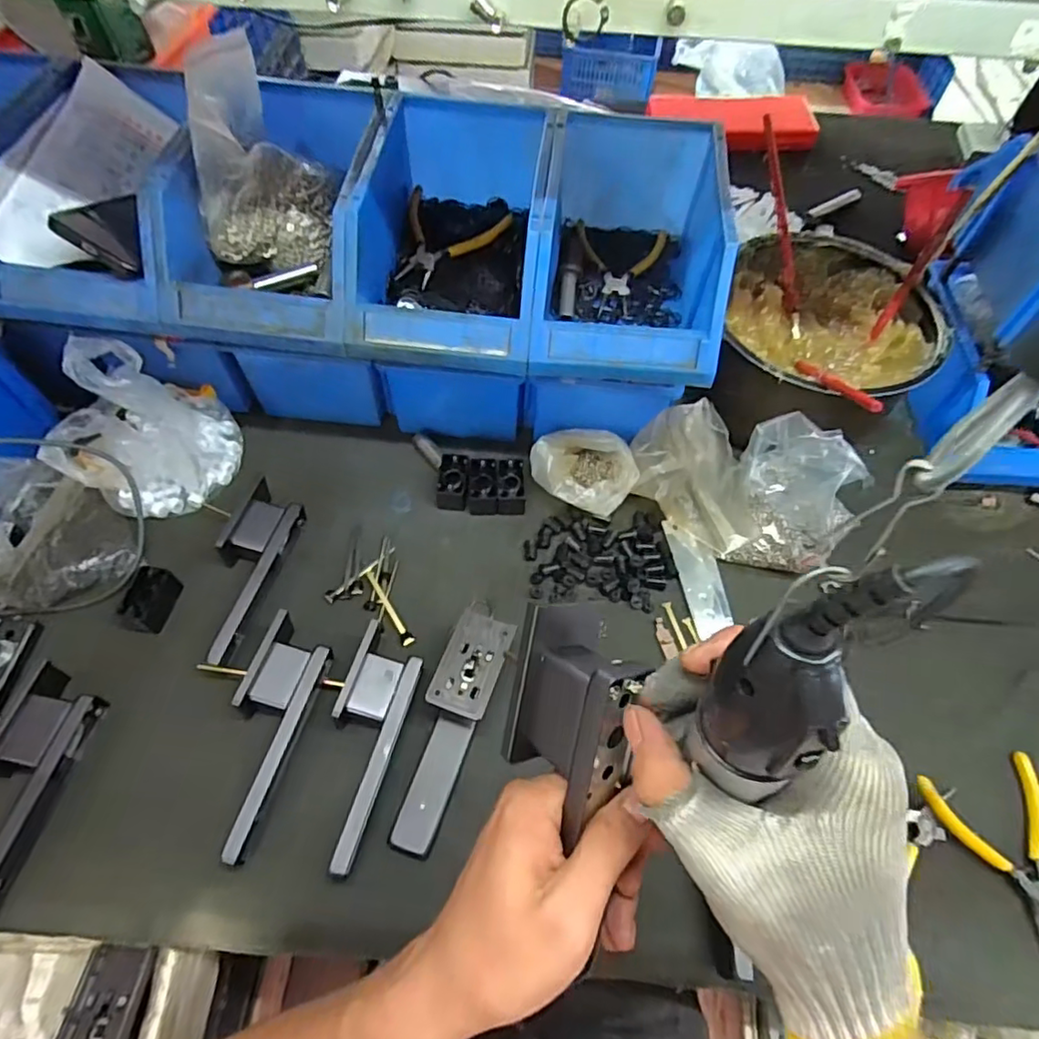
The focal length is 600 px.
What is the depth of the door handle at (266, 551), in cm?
56.9
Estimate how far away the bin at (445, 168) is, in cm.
54.3
